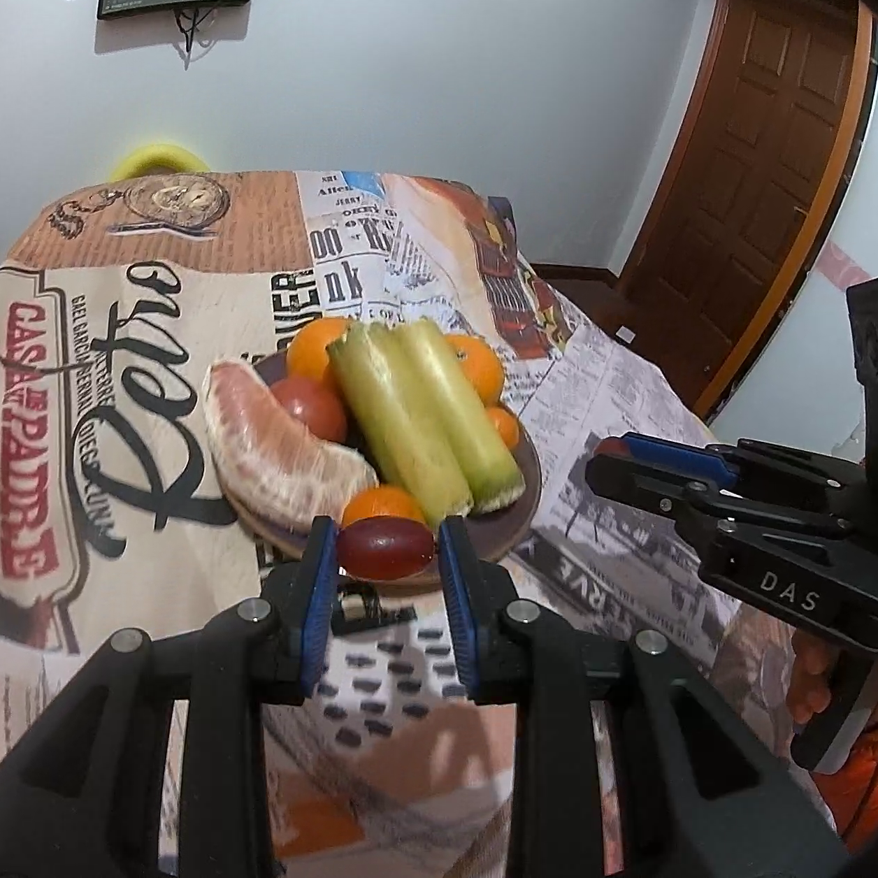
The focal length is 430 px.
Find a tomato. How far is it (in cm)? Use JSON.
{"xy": [310, 405], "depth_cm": 21.1}
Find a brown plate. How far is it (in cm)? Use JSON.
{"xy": [520, 521], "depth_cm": 21.7}
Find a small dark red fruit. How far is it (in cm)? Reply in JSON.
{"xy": [386, 547], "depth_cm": 11.1}
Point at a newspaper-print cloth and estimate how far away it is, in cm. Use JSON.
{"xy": [124, 360], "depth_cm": 25.7}
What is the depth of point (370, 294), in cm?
37.1
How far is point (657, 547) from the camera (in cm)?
24.2
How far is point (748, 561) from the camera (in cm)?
7.8
